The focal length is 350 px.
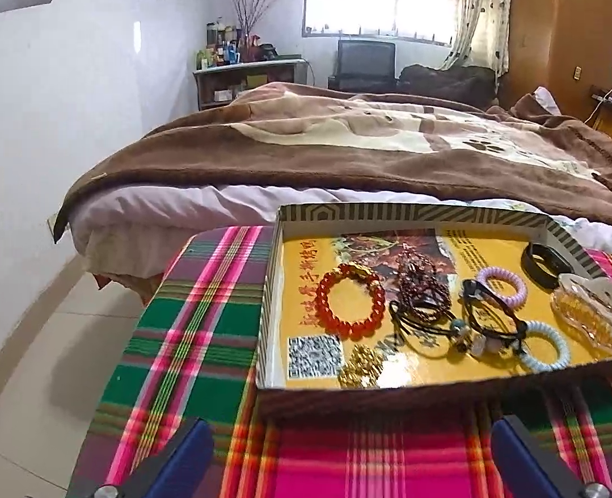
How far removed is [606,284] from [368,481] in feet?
0.878

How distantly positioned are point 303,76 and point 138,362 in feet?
8.384

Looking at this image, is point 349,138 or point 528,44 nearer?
point 349,138

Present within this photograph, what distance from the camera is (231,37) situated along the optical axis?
231.0 centimetres

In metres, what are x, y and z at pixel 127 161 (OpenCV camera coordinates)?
(-0.371, -0.195, 0.644)

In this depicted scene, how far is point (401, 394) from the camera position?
6.86 inches

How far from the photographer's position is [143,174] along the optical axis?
608 millimetres

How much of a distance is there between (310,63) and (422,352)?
8.874ft

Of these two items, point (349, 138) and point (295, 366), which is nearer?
point (295, 366)

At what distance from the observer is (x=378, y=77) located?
2.360m

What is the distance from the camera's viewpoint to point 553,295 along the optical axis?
10.21 inches

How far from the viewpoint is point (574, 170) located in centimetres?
93.3

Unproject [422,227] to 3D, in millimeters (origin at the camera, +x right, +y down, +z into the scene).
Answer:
(129, -27, 377)

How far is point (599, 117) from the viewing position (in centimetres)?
145.6

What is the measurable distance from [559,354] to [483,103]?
95.99 inches

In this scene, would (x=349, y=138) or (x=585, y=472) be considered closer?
(x=585, y=472)

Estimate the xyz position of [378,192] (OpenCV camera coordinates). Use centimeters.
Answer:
(12.1, -9.9, 59.1)

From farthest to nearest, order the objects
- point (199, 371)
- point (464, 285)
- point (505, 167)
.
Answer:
1. point (505, 167)
2. point (464, 285)
3. point (199, 371)

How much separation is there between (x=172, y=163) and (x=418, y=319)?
1.908 feet

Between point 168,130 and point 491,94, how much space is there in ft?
7.424

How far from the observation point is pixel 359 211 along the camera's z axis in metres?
0.371

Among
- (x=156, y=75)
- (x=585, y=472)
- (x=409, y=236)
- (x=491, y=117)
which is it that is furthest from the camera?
(x=156, y=75)

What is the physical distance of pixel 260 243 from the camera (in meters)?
0.373
